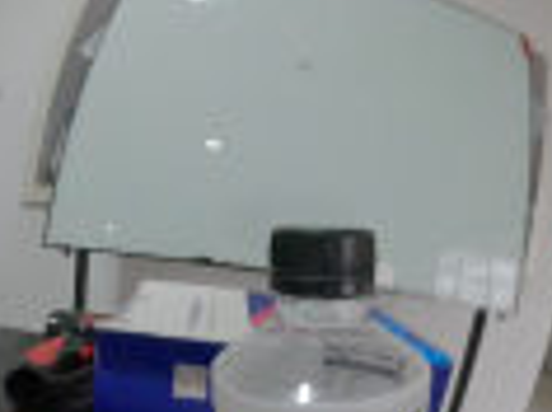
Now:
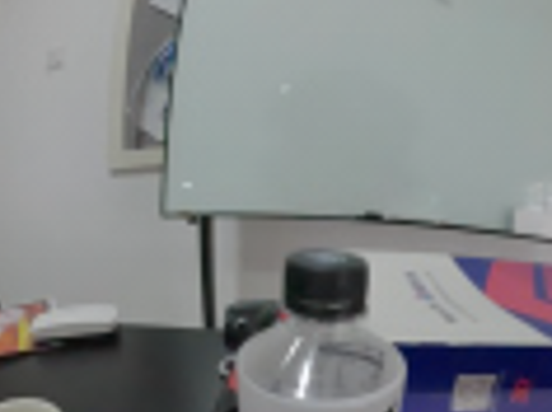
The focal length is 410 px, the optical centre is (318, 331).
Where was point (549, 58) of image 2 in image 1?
[403, 118]
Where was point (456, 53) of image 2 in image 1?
[306, 116]
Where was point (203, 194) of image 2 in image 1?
[79, 229]
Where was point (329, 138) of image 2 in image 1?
[182, 189]
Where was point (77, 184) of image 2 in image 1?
out of view
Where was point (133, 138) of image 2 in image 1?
[43, 175]
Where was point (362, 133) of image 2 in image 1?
[210, 186]
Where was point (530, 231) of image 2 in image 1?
hidden
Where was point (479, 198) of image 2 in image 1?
hidden
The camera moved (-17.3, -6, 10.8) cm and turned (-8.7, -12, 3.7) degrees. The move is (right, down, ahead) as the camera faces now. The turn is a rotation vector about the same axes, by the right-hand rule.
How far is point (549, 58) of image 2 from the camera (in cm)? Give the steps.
Same point in image 1: (403, 118)
Lens distortion: too large to triangulate
Depth ≈ 64.1 cm
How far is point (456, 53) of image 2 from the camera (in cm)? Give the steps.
Same point in image 1: (306, 116)
Lens distortion: too large to triangulate
Depth ≈ 65.5 cm
